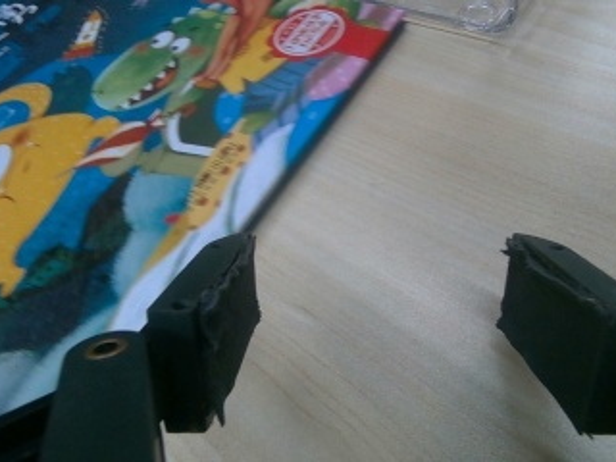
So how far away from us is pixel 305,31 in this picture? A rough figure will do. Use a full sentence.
Seen from the camera, pixel 305,31 lies at a depth of 20 centimetres.
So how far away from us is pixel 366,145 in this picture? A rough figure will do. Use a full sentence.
Seen from the camera, pixel 366,145 lies at a depth of 16 centimetres.
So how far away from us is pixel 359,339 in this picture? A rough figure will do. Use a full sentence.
Seen from the camera, pixel 359,339 lies at a depth of 12 centimetres.
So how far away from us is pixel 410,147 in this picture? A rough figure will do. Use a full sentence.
Seen from the camera, pixel 410,147 lies at a depth of 15 centimetres.
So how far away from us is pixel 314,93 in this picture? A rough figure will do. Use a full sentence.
Seen from the camera, pixel 314,93 lies at a depth of 18 centimetres.
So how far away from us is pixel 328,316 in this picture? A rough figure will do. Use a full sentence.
Seen from the camera, pixel 328,316 lies at a depth of 13 centimetres.
